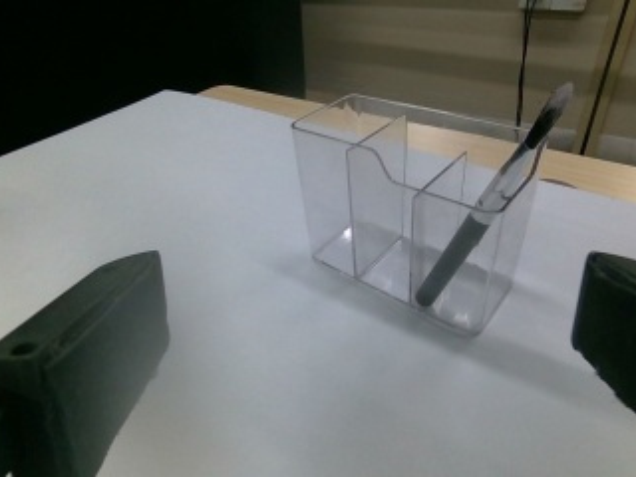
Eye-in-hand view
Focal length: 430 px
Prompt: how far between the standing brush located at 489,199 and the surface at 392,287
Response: 8.8 centimetres

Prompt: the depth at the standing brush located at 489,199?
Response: 19.7 centimetres

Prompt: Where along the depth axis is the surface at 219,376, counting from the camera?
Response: 23.9 centimetres

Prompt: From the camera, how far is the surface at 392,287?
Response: 26.3 centimetres

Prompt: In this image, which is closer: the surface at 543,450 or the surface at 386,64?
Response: The surface at 543,450

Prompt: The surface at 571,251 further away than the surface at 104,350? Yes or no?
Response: Yes

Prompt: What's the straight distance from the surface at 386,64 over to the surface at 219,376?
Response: 155.0 centimetres

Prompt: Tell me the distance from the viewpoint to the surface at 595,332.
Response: 8.2 centimetres

